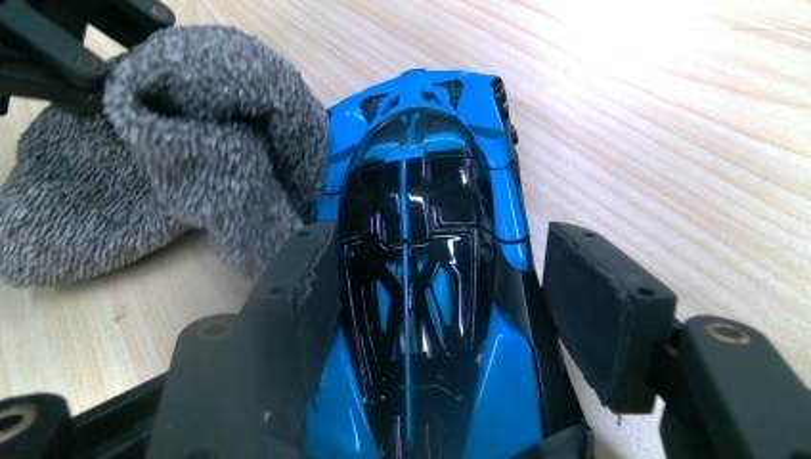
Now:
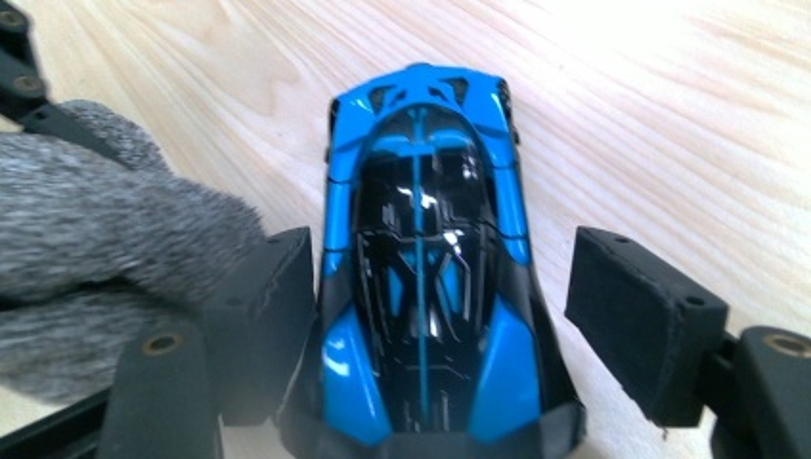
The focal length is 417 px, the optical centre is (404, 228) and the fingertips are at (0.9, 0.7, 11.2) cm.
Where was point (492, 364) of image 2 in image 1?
[487, 381]
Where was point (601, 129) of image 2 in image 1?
[610, 132]
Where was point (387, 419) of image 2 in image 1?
[373, 447]
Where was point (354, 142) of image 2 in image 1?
[346, 152]
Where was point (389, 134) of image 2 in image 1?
[381, 141]
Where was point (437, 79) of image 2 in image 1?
[431, 83]
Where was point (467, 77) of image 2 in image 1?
[462, 79]
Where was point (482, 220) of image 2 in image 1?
[475, 224]
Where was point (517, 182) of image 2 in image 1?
[515, 183]
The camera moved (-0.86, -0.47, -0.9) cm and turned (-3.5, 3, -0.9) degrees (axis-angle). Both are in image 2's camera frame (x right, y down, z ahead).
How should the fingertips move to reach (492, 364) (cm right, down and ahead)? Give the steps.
Same point in image 1: (487, 381)
Lens distortion: small
Without the rotation = (487, 381) rotated by (3.5, -3, 0.9) degrees = (461, 353)
Disparity in x = 461 - 492 = -31 px
Pixels from centre = 461 - 404 = 57 px
Depth = (focal length * move right - pixels from centre * move ahead) / disparity = (417 * (-0.86) - 57 * (-0.9)) / (-31) = (-358.62 - (-51.3)) / (-31) = -307.32 / (-31) = 9.9 cm
Right of the camera = (x - centre x) * depth / focal length = (492 - 404) * 9.9 / 417 = 2.1 cm
Down from the camera = (y - centre y) * depth / focal length = (364 - 228) * 9.9 / 417 = 3.2 cm
From the fingertips = (right, down, depth) - fingertips = (2.1, 3.2, 9.9) - (0.9, 0.7, 11.2) = (1.2, 2.5, -1.3) cm
Between the fingers? no
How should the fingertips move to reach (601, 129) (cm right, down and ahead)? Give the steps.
Same point in image 1: (610, 132)
Lens distortion: small
Without the rotation = (610, 132) rotated by (3.5, -3, 0.9) degrees = (588, 111)
Disparity in y = 111 - 129 = -18 px
Pixels from centre = 111 - 228 = -117 px
Depth = (focal length * move down - pixels from centre * move ahead) / disparity = (417 * (-0.47) - (-117) * (-0.9)) / (-18) = (-195.99 - 105.3) / (-18) = -301.29 / (-18) = 16.7 cm
Right of the camera = (x - centre x) * depth / focal length = (601 - 404) * 16.7 / 417 = 7.9 cm
Down from the camera = (y - centre y) * depth / focal length = (129 - 228) * 16.7 / 417 = -4.0 cm
From the fingertips = (right, down, depth) - fingertips = (7.9, -4.0, 16.7) - (0.9, 0.7, 11.2) = (7.0, -4.7, 5.5) cm
Between the fingers? no
